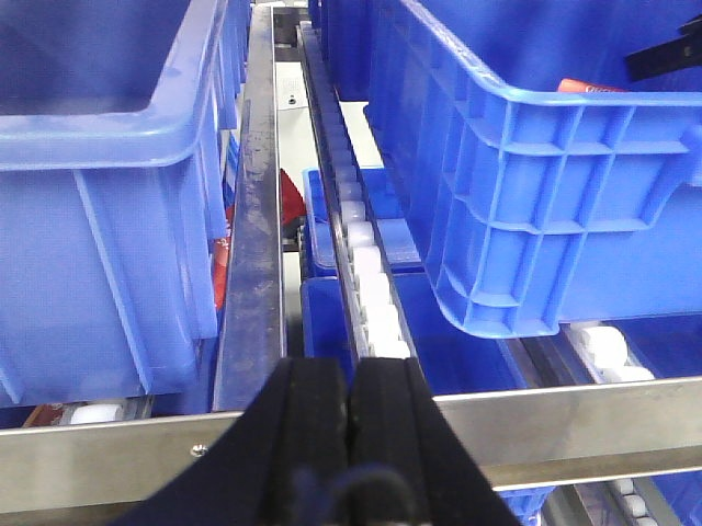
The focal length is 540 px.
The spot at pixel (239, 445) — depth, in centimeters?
Roughly 7.7 centimeters.
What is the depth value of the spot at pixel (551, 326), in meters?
Roughly 0.340 meters.
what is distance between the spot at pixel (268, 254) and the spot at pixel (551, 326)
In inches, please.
Roughly 7.6 inches.
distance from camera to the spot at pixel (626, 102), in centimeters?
Roughly 26.0 centimeters.
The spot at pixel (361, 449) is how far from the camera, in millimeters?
Roughly 82 millimeters.
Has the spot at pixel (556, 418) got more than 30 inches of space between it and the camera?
No.
